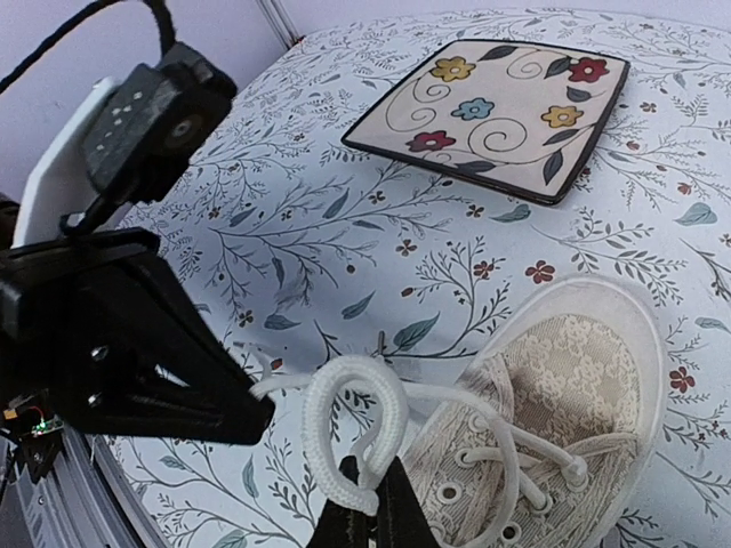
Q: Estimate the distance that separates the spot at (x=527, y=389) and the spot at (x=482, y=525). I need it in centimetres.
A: The distance is about 6.3 cm.
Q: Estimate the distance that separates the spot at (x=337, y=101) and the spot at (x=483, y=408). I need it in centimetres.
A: The distance is about 40.5 cm.
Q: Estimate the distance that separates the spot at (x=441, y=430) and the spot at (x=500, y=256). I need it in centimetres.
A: The distance is about 13.0 cm.
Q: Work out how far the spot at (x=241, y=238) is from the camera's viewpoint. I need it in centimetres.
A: It's about 35.0 cm away.
